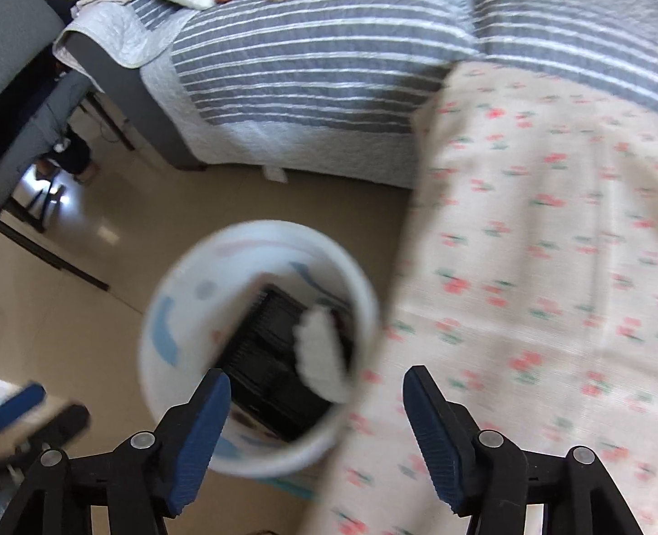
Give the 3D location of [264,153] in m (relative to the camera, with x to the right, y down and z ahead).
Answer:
(-0.114, -0.204, 0.552)

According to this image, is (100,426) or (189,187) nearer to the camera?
(100,426)

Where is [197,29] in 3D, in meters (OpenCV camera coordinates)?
(-0.196, -0.367, 0.373)

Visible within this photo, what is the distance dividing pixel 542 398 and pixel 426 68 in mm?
312

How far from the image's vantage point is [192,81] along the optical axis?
43.4 cm

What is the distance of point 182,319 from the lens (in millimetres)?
262

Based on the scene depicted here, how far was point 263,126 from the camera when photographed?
48.5 cm

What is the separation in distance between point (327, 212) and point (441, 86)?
348 mm

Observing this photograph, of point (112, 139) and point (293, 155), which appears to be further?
point (112, 139)

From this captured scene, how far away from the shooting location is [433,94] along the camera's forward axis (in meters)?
0.305

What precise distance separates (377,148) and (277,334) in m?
0.288

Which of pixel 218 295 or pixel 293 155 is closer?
pixel 218 295

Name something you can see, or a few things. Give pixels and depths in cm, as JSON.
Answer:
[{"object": "black plastic tray", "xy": [272, 353], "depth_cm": 29.9}, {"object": "striped grey cover", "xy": [317, 75], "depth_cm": 35.4}, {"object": "white bin", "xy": [158, 361], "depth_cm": 22.7}, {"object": "cherry-print tablecloth", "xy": [543, 248], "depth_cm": 16.5}, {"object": "crumpled white tissue", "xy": [319, 354], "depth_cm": 24.8}]

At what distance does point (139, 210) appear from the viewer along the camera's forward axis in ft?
2.640

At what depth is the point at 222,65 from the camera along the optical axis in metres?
0.390

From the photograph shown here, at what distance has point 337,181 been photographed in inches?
24.79

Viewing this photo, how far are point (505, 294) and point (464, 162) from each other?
100 millimetres

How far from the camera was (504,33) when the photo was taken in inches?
8.92
